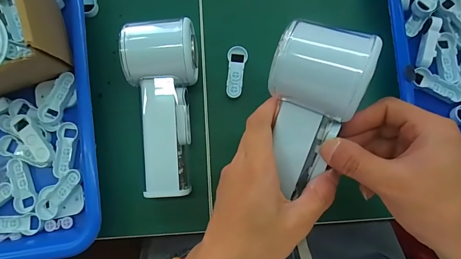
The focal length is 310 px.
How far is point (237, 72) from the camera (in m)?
0.296
